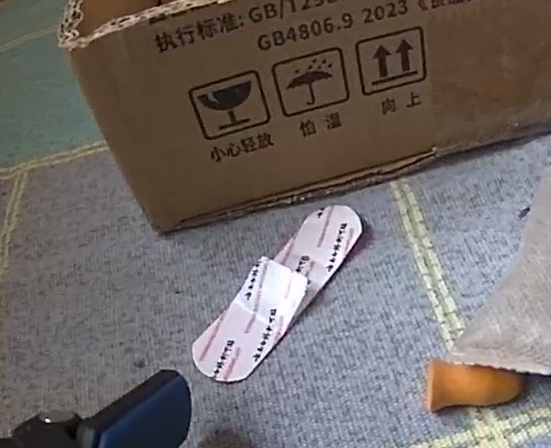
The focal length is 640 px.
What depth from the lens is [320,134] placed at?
19.5 cm

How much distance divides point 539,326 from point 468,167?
0.08m

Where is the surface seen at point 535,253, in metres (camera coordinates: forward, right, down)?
(0.160, 0.069, 0.008)

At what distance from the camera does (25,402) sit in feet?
0.60

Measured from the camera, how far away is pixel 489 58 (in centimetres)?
18.4

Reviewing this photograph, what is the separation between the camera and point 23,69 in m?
0.33

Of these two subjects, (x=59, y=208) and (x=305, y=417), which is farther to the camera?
(x=59, y=208)

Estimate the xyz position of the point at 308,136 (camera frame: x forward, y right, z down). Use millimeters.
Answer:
(195, 10, -27)

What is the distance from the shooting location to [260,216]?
21.0 centimetres

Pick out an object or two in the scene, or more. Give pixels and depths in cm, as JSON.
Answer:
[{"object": "pink plaster strip", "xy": [282, 295], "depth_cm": 18.5}, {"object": "cardboard box", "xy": [445, 55], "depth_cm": 18.1}]

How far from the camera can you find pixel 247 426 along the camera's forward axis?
0.534 ft

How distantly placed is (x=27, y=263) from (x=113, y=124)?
0.248ft

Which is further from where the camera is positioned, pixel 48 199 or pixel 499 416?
pixel 48 199

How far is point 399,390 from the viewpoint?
0.16 m

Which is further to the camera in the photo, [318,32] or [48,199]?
[48,199]

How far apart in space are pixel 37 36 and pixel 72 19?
20.7cm

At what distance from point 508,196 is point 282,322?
84 mm

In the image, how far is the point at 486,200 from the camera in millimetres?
198
